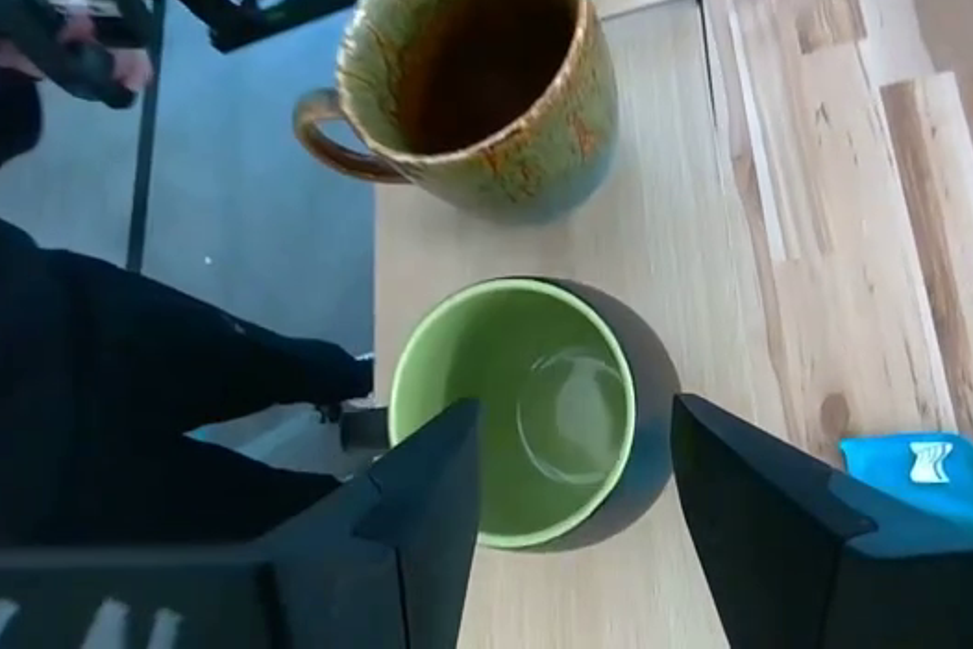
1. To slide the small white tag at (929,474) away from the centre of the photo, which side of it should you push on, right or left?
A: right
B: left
B
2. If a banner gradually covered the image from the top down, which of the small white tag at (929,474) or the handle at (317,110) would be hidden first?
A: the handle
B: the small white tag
A
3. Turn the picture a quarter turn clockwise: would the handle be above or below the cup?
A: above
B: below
A
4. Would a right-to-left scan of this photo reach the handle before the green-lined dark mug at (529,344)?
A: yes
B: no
B
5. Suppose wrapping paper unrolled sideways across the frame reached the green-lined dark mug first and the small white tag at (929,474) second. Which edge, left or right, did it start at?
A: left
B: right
A
